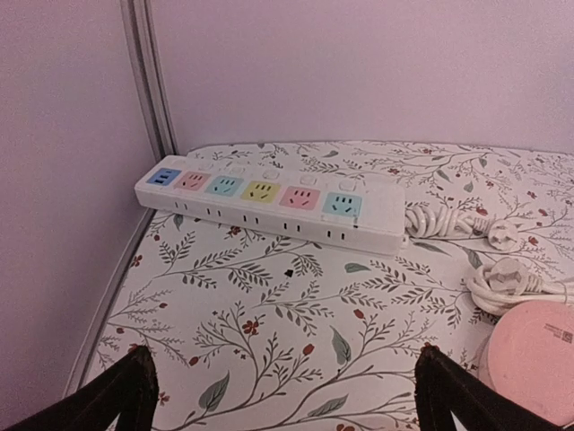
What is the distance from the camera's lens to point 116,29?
29.9 centimetres

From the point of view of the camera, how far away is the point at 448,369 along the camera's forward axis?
0.241 ft

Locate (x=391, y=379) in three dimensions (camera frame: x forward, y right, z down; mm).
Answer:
(182, 75, 117)

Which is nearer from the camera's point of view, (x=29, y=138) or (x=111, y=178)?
(x=29, y=138)

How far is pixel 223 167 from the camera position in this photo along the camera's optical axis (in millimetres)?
348

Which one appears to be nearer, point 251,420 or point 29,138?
point 251,420

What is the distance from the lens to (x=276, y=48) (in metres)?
0.371

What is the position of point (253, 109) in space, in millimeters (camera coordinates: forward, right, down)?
(429, -45, -147)

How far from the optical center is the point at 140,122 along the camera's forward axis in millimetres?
391

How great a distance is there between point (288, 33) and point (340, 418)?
41.6cm

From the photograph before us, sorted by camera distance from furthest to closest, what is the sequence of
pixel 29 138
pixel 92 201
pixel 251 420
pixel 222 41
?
pixel 222 41
pixel 92 201
pixel 29 138
pixel 251 420

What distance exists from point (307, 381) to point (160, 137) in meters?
0.395

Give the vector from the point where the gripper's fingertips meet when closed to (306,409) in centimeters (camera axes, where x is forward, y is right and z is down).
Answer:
(7.9, 1.4, 7.7)

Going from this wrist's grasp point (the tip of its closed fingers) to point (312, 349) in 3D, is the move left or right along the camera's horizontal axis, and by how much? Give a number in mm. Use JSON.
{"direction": "right", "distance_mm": 20}

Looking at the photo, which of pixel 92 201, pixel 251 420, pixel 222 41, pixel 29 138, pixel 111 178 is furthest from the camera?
pixel 222 41

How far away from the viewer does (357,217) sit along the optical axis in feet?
0.890

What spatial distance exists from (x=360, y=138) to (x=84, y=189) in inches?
15.12

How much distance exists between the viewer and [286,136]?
45.6cm

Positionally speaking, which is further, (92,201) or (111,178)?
(111,178)

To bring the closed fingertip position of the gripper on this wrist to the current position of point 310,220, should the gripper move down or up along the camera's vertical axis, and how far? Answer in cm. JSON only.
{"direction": "up", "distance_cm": 4.4}

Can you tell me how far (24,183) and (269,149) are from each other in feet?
1.067

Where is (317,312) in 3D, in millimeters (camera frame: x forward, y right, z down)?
(232, 26, 80)

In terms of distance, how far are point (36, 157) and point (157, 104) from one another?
0.752 feet

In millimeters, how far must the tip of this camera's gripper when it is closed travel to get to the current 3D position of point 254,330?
136

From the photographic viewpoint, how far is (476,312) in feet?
0.706

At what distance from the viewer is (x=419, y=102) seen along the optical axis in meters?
0.410

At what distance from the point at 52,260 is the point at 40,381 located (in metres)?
0.110
